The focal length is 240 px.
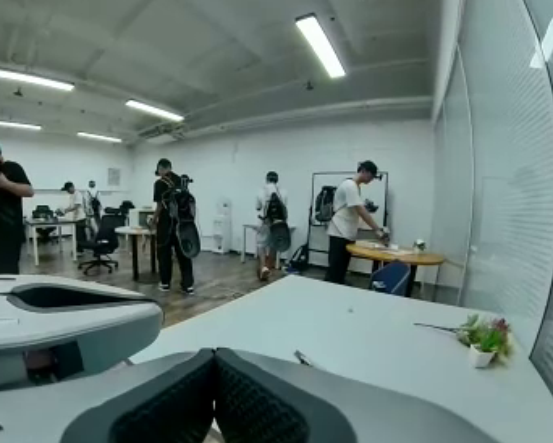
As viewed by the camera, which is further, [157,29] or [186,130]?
[186,130]

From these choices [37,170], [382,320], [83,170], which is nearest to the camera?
[382,320]

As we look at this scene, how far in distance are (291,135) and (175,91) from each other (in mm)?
2602

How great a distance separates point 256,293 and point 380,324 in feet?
1.600

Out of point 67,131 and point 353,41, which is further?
point 67,131

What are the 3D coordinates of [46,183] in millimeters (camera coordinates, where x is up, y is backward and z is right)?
(1004, -4197, -5482)

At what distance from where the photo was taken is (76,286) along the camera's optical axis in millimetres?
119

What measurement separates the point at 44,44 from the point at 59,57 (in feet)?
1.274

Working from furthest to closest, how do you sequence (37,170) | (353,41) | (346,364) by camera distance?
(37,170) > (353,41) > (346,364)

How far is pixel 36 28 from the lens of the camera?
1.727 m

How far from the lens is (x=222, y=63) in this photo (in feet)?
12.445

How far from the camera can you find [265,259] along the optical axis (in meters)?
3.760

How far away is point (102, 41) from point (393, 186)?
5046mm

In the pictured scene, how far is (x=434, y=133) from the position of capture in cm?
339.0

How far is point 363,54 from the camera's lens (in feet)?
11.520

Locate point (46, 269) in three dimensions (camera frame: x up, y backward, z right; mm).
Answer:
(-758, -2691, -3555)

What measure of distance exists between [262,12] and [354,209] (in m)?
2.817

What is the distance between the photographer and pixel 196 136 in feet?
18.374

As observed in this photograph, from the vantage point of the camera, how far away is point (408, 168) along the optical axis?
3714 mm

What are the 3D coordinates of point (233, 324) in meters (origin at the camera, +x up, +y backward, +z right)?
(-0.317, -0.706, -0.122)

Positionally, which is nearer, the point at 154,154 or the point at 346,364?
the point at 346,364

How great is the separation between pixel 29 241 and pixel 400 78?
7.916m

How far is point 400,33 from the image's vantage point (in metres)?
2.929
